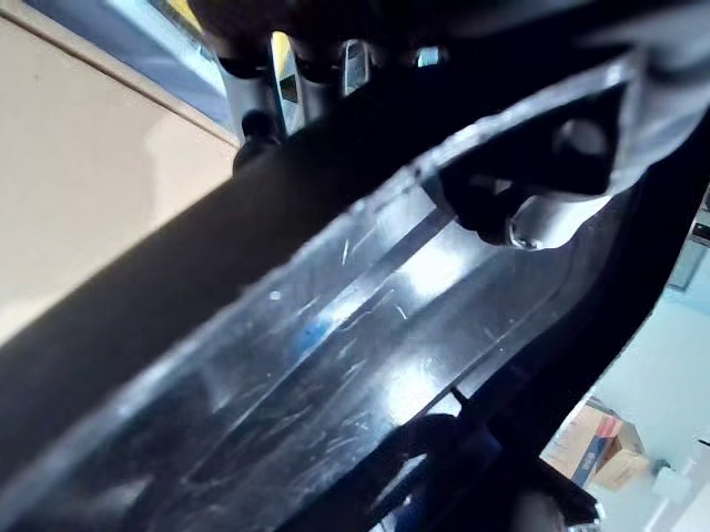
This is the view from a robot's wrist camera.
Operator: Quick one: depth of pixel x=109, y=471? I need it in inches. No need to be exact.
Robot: The depth is 3 inches.
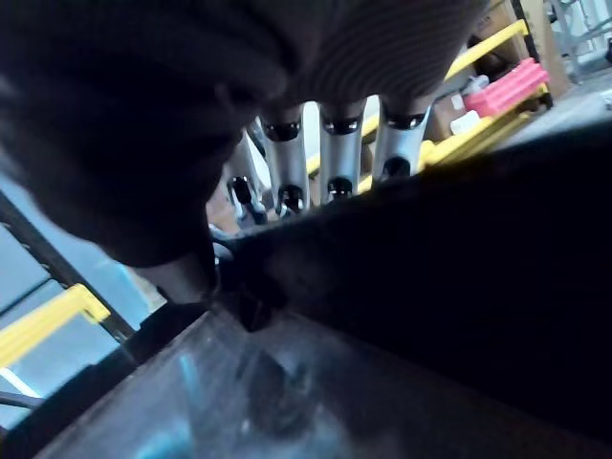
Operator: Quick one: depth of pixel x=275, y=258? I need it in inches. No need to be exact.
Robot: The depth is 4 inches.
